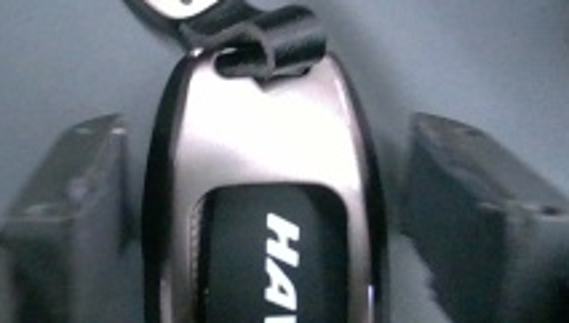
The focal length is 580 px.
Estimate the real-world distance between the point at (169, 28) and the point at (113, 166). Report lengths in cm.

4.2 centimetres

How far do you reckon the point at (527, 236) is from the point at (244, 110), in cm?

4.1 centimetres

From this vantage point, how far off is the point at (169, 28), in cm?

11.3 centimetres

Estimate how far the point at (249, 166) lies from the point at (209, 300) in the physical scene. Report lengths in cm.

2.0 centimetres

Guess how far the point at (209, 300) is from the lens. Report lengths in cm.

8.5 centimetres

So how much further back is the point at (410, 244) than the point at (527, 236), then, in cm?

3.1 centimetres

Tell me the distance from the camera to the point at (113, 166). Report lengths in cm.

8.2 centimetres

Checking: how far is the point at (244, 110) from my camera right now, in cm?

8.7 centimetres

